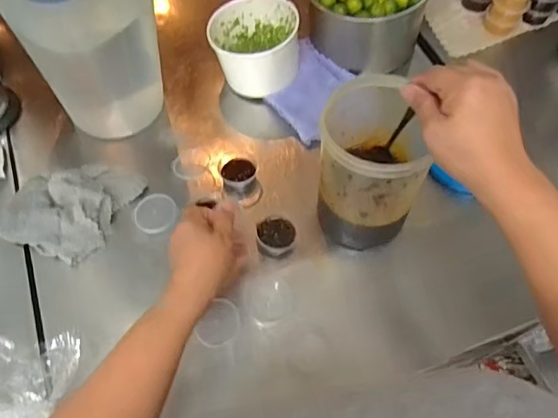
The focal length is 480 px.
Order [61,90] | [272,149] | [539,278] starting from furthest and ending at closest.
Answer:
1. [272,149]
2. [61,90]
3. [539,278]

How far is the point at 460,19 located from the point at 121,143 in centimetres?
54.4

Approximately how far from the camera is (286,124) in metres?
0.665

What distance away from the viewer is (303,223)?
1.927 feet

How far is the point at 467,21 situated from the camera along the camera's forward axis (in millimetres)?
758

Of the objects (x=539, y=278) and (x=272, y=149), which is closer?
(x=539, y=278)

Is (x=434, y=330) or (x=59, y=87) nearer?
(x=59, y=87)

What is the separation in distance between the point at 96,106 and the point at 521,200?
47.2 cm

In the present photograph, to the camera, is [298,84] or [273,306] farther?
[298,84]

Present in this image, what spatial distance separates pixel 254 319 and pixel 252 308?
0.013 meters

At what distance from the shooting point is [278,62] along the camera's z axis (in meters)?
0.656

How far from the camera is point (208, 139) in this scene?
65.9 centimetres

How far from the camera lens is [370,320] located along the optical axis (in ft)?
1.849

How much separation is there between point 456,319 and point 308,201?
1.158 feet

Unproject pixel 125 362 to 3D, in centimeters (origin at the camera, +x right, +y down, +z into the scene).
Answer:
(-11.6, 11.7, 36.1)

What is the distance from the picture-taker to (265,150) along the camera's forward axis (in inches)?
25.59

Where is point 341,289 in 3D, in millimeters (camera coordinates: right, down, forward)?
(73, 95, 565)

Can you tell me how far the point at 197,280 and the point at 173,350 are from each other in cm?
6.3

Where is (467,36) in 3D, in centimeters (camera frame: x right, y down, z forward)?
(28.3, -26.0, 74.4)

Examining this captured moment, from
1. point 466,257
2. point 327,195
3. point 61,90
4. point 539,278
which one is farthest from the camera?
point 466,257

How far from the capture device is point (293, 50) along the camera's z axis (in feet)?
2.203

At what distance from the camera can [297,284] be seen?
55.5cm

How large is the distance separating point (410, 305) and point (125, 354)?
1.811 ft
